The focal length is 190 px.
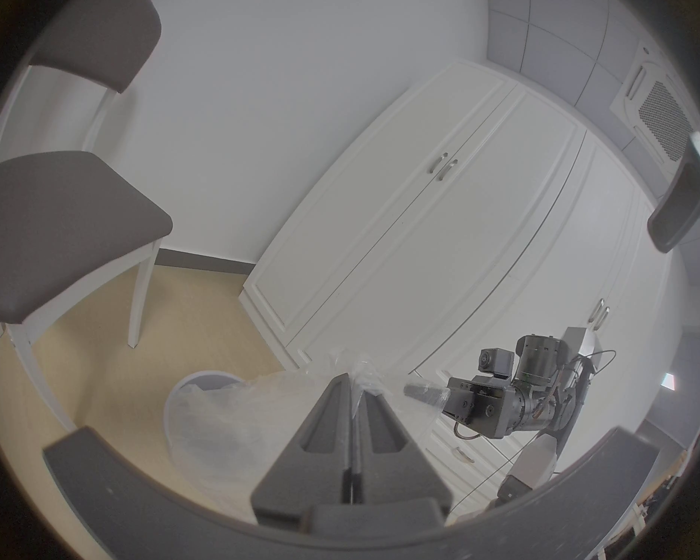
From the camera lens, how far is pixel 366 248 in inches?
27.26

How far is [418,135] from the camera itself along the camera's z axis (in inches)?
25.28

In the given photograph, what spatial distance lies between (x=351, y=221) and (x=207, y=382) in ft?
2.218

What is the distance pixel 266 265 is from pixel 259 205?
31.9cm

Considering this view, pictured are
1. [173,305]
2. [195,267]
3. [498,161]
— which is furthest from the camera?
[195,267]

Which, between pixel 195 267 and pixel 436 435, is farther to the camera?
pixel 195 267

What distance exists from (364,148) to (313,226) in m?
0.405

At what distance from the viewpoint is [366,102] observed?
0.806 m

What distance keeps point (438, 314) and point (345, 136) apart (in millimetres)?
1012

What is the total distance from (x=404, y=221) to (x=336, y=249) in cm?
27.4

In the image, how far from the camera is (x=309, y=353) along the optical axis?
75.1 centimetres

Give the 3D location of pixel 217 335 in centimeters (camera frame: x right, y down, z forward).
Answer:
(-53.6, 22.7, 67.1)

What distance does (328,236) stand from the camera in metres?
0.752

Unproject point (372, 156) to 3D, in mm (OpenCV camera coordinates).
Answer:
(92, -510, 708)

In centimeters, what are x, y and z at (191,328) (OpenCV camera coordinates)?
(-60.3, 18.7, 59.8)

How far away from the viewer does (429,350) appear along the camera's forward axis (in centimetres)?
58.8

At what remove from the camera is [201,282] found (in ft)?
2.665

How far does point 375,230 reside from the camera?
685 mm

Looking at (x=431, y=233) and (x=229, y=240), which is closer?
(x=431, y=233)

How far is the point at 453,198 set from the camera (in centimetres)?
58.9

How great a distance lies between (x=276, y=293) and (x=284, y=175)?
22.86 inches

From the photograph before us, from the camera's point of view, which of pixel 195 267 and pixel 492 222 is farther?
pixel 195 267

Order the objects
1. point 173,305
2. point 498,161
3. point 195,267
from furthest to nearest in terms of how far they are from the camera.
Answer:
1. point 195,267
2. point 173,305
3. point 498,161
